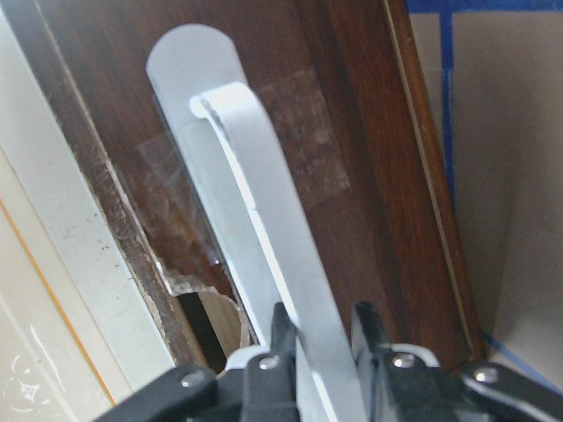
The point at (388, 373) vs the point at (314, 262): is the first one farther from the camera?
No
I'd like the distance from the camera to the point at (161, 403).
9 cm
Give the range difference of the point at (351, 149) relative to the point at (99, 167).
5 cm
The point at (88, 198): more than 10 cm from the lens or not?
Yes
Compute the depth of the point at (531, 47) in camera coordinates.
20 cm
Find the real distance, not the image one, between the point at (531, 47) and the point at (388, 373).
17 cm
